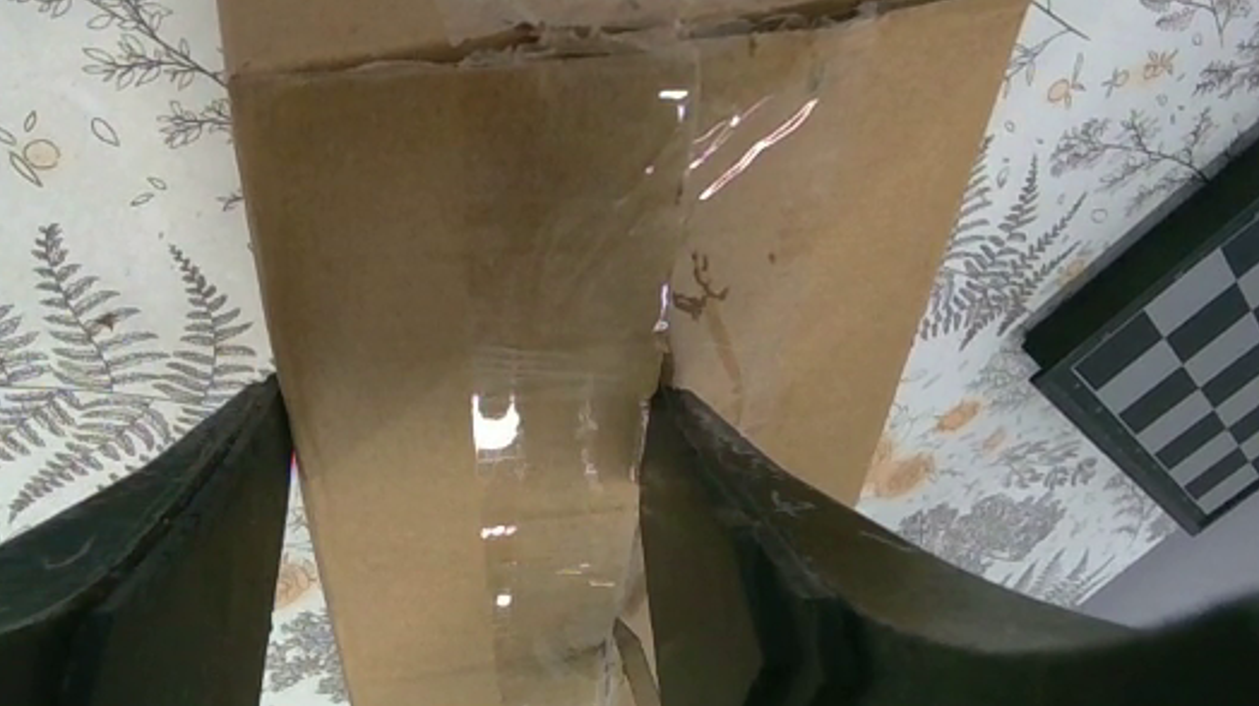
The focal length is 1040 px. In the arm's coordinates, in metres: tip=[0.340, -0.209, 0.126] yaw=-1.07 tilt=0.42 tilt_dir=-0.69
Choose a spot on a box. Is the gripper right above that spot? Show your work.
Box: at (618, 34)
Going straight down, the gripper lands at: (477, 402)
Offset right in the image ≈ 0.013 m
Offset up in the image ≈ 0.061 m
Image right, in the arm's axes = (cos(yaw), sin(yaw)) = (cos(-1.07), sin(-1.07)) = (0.480, -0.877)
Image up, in the arm's axes = (-sin(yaw), cos(yaw)) = (0.877, 0.480)
Move = offset right × image right + offset up × image up = 0.013 × (0.480, -0.877) + 0.061 × (0.877, 0.480) = (0.060, 0.018) m
Target = tip + move = (0.340, -0.209) + (0.060, 0.018) = (0.400, -0.191) m
Length of the move = √(0.060² + 0.018²) = 0.063 m
Lined up (within 0.02 m)? 0.063 ≥ 0.02, so no
